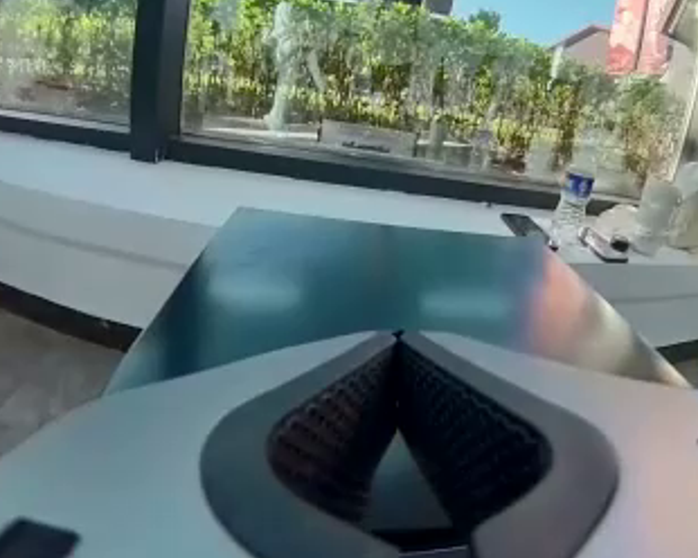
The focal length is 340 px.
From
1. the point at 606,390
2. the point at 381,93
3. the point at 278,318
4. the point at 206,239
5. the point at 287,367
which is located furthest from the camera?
the point at 381,93

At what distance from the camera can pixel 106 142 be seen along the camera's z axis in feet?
2.55

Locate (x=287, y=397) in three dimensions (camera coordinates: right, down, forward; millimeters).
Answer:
(-14, 28, 82)

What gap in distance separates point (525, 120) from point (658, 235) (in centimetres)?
47.5

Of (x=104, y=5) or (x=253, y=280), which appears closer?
(x=253, y=280)

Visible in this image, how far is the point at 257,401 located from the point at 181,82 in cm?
95.0

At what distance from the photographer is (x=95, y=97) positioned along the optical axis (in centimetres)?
78.0

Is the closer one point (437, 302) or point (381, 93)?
point (437, 302)

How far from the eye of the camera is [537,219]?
782 millimetres

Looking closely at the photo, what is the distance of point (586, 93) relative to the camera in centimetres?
75.2

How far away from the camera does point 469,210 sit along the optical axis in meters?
0.80

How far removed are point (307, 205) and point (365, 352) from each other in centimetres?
62.5

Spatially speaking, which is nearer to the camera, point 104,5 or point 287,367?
point 287,367

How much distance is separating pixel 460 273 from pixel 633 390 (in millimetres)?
298

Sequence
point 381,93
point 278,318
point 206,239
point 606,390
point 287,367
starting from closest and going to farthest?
point 606,390
point 287,367
point 278,318
point 206,239
point 381,93

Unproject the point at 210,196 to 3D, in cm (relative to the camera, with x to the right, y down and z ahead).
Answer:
(-28.5, -15.5, 67.0)

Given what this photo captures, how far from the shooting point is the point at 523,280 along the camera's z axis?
0.36 m

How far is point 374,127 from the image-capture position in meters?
0.83

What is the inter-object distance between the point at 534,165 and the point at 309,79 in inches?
27.60

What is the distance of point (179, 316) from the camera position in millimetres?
255

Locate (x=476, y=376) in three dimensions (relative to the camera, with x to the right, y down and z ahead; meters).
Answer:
(0.031, 0.026, 0.086)

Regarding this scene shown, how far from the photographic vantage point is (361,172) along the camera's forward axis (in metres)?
0.81

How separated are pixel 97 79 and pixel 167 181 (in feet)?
1.48
